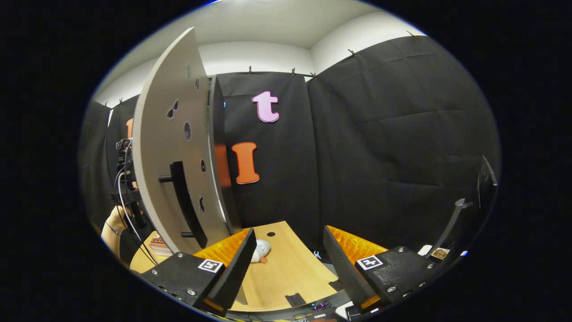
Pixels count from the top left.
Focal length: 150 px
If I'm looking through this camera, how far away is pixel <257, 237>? about 34.0 centimetres
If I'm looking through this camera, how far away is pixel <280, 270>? about 19.8 centimetres
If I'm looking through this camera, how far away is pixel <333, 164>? about 40.5 centimetres
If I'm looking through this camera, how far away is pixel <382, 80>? about 21.1 centimetres
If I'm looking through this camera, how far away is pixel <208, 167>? about 17.0 centimetres
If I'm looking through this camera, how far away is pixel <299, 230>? about 46.2 centimetres
